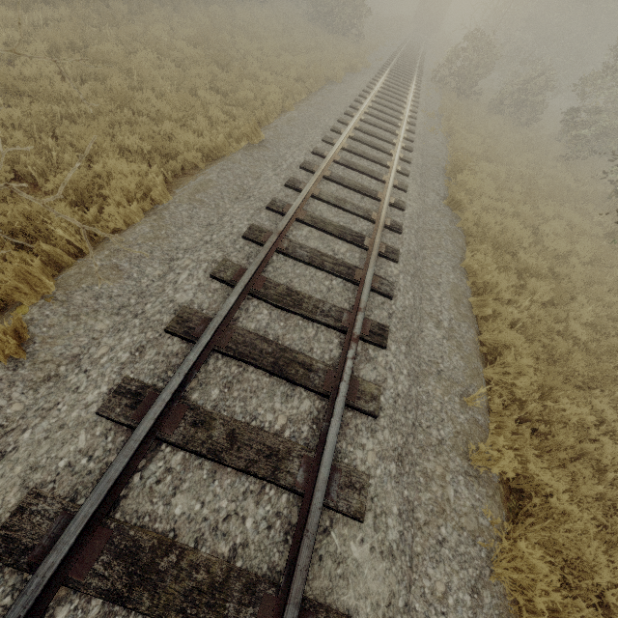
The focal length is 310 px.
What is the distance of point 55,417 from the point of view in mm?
2617

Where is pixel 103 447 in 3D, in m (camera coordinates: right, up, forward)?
(-1.69, -1.14, 2.55)

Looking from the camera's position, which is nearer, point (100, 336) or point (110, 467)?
point (110, 467)

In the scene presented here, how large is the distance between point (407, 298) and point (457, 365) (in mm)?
1224

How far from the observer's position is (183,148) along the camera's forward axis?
6766 millimetres

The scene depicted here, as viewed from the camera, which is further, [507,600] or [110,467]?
[507,600]

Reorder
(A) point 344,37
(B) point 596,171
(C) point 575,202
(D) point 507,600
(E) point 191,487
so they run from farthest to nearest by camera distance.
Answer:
(A) point 344,37 → (B) point 596,171 → (C) point 575,202 → (D) point 507,600 → (E) point 191,487

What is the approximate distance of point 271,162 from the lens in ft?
22.7

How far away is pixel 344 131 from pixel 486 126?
11.8 metres

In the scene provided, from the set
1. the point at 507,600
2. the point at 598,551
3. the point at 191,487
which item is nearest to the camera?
the point at 191,487

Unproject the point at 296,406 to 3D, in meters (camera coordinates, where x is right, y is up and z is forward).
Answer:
(-0.13, -1.02, 3.24)

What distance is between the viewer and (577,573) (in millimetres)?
3148

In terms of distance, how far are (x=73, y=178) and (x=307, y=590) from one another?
19.8 feet

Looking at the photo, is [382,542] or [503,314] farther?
[503,314]

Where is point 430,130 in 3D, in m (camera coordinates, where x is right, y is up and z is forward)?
(4.80, 7.06, 12.24)

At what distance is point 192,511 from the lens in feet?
8.01

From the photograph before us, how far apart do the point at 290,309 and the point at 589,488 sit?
4253 millimetres

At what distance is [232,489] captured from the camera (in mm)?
2607

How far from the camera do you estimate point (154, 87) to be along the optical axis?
8.57 m

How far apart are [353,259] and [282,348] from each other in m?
2.30

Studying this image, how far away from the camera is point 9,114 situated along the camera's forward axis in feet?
18.3

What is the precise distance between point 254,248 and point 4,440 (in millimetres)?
3363

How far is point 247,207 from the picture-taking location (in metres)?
5.36
